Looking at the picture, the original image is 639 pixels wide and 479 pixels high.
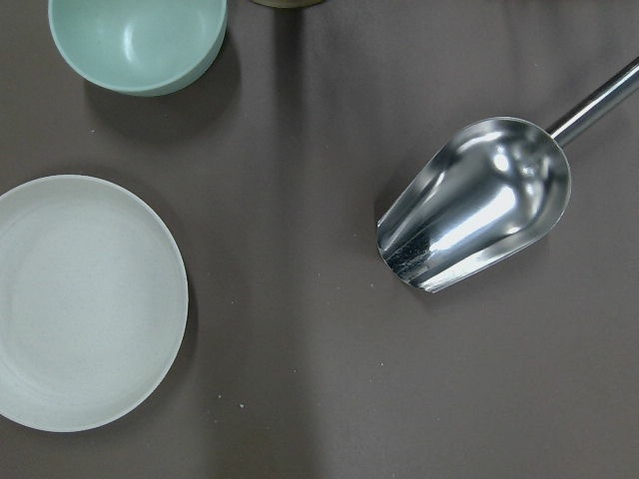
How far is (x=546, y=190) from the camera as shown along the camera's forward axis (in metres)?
0.339

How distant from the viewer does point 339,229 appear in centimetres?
37.7

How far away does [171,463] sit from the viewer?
0.374 meters

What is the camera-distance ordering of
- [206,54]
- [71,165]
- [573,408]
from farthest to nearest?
[71,165]
[573,408]
[206,54]

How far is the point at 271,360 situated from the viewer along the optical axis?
0.374 m

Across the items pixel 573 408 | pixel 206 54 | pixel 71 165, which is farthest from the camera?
pixel 71 165

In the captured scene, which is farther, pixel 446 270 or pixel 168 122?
pixel 168 122

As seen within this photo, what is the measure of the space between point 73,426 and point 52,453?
45 millimetres

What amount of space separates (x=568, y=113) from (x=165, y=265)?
0.329 m

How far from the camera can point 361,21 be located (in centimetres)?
38.7

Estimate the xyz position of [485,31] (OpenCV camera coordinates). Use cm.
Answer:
(13.6, -17.1, 38.1)

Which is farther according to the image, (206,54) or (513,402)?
(513,402)

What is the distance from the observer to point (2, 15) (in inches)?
15.91

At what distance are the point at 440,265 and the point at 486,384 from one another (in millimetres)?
102

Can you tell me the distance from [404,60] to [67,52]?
10.29 inches

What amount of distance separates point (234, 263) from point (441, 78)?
23.0 centimetres

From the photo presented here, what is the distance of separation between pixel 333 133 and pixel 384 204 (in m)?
0.072

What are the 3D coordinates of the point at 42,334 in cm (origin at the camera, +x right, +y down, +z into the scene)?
(-23.1, 8.0, 38.3)

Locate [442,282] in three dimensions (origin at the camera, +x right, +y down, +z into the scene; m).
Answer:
(0.094, 0.035, 0.356)

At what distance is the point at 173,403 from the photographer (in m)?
0.378

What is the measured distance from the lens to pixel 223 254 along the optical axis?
15.05 inches

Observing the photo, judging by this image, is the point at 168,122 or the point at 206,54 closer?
the point at 206,54

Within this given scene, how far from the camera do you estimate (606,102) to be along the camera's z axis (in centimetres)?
32.6
